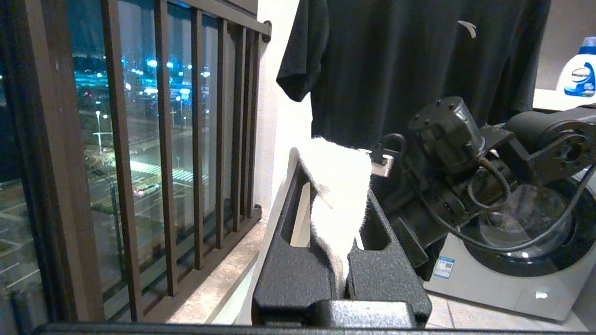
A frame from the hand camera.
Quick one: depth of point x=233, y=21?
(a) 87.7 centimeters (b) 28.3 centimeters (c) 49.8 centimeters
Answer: (a) 87.7 centimeters
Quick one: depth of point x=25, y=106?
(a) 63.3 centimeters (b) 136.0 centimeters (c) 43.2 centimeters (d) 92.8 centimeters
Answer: (c) 43.2 centimeters
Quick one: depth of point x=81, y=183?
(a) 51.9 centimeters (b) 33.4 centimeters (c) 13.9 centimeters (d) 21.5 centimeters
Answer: (a) 51.9 centimeters
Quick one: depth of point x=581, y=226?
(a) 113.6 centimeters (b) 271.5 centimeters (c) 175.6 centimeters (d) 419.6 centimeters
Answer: (a) 113.6 centimeters
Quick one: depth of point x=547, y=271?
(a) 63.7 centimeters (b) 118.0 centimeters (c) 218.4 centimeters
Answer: (b) 118.0 centimeters
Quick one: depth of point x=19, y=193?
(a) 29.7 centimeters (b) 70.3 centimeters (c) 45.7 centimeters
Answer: (c) 45.7 centimeters
